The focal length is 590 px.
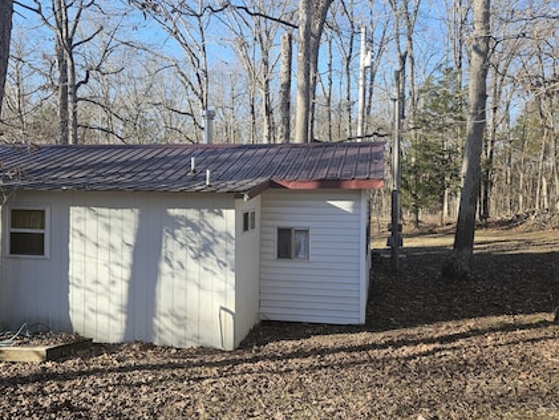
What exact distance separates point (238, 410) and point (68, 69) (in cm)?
1914

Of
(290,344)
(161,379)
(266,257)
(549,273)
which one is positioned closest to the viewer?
(161,379)

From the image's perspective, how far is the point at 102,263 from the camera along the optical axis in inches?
322

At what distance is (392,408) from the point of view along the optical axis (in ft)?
17.4

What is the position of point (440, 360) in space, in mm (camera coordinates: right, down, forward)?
(1864, 1754, 6943)

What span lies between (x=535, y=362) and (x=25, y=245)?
6932mm

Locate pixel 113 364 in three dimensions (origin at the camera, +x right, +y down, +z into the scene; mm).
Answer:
(-1990, 1853, 6931)

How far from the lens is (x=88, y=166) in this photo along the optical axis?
960 cm

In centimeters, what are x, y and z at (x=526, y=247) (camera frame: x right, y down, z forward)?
(719, 110, 1753)

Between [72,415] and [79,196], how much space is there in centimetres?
382

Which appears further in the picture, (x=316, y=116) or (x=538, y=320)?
(x=316, y=116)

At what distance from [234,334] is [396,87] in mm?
9770

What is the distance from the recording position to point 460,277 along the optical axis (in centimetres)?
1268

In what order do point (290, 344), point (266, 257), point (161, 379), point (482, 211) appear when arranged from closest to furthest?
point (161, 379), point (290, 344), point (266, 257), point (482, 211)

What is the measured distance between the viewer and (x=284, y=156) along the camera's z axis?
10678 mm

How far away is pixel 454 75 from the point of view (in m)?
27.3

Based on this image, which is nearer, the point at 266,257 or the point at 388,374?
the point at 388,374

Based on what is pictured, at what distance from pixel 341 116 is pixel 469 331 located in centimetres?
2724

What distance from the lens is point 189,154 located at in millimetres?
10700

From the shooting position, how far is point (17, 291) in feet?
27.7

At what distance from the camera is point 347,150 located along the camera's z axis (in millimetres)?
10888

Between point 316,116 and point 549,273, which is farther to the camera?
point 316,116

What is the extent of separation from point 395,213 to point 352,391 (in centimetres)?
842
